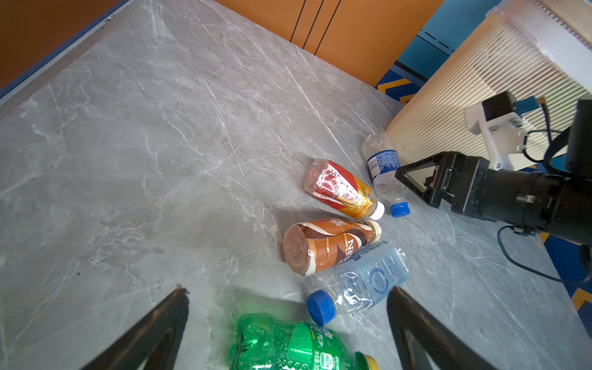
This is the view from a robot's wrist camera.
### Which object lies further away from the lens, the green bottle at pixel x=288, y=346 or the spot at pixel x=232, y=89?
The spot at pixel x=232, y=89

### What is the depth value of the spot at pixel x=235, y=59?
Approximately 16.9 inches

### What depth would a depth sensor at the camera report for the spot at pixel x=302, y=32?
Approximately 21.0 inches

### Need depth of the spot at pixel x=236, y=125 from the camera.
Approximately 14.0 inches

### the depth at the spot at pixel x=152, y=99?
Approximately 12.5 inches

